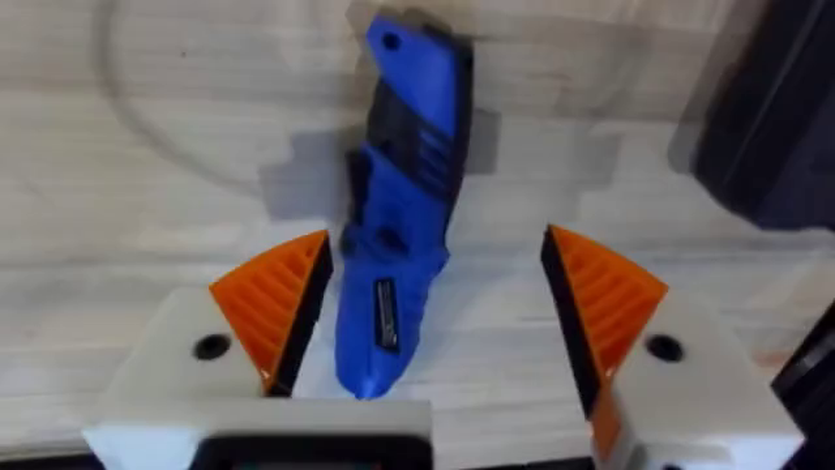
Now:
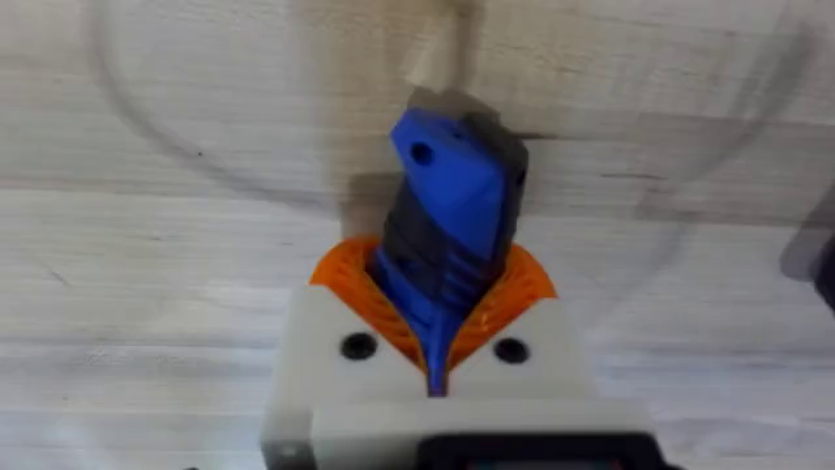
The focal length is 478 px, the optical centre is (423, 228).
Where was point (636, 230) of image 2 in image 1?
[556, 127]
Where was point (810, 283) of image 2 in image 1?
[692, 177]
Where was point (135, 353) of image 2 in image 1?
[108, 272]
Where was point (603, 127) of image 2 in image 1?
[524, 31]
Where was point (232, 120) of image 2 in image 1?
[216, 21]
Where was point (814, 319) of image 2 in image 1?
[698, 208]
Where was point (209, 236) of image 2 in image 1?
[189, 140]
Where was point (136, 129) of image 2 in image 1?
[126, 29]
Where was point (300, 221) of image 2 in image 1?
[275, 122]
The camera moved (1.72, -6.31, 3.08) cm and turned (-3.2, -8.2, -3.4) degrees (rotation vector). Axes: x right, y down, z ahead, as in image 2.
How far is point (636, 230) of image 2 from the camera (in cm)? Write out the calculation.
In image 1: (556, 127)
Lens distortion: small
Corrected for the turn = (556, 127) rotated by (3.2, 8.2, 3.4) degrees = (643, 103)
Parallax in y = 103 − 230 = -127 px
Pixels from centre = 103 − 228 = -125 px
Depth = (focal length × move down − pixels from centre × move ahead) / parallax = (478 × (-6.31) − (-125) × 3.08) / (-127) = (-3016.18 − (-385)) / (-127) = -2631.18 / (-127) = 20.7 cm
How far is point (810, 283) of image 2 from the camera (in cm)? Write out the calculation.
In image 1: (692, 177)
Lens distortion: small
Corrected for the turn = (692, 177) rotated by (3.2, 8.2, 3.4) degrees = (797, 163)
Parallax in y = 163 − 283 = -120 px
Pixels from centre = 163 − 228 = -65 px
Depth = (focal length × move down − pixels from centre × move ahead) / parallax = (478 × (-6.31) − (-65) × 3.08) / (-120) = (-3016.18 − (-200.2)) / (-120) = -2815.98 / (-120) = 23.5 cm
